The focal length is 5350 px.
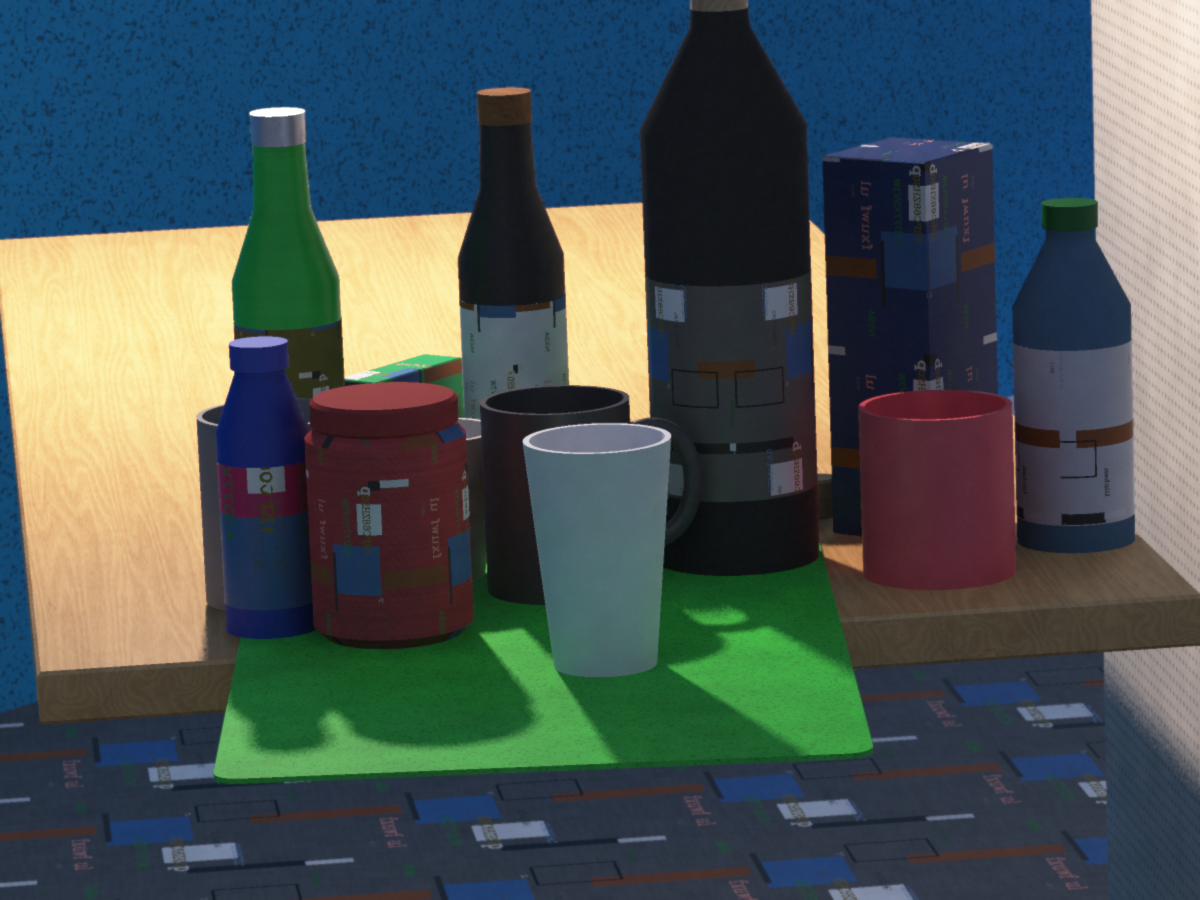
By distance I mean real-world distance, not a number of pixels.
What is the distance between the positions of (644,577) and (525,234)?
1.361 feet

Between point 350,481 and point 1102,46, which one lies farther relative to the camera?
point 1102,46

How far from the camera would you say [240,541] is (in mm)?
2713

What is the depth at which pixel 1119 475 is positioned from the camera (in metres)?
2.851

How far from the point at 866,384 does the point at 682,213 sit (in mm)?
169

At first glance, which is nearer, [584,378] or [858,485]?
[858,485]

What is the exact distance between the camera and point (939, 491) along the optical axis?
2769mm

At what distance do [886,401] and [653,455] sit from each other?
26.6 cm

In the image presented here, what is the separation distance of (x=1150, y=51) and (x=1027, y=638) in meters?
1.215

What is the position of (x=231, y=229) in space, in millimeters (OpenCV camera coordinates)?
(-275, -165, 3995)

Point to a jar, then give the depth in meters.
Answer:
[388,515], 2.669 meters

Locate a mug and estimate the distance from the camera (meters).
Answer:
(937, 489), 2.769 meters

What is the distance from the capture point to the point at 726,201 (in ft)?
9.110

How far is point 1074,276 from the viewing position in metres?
2.830

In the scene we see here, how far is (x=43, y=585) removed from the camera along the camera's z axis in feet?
9.410

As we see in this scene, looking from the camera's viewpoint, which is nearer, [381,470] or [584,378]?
[381,470]

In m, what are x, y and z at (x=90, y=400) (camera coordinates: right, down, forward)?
(-0.321, -0.031, 3.367)

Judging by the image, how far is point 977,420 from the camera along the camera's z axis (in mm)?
2767

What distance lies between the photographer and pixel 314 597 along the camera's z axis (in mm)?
2707
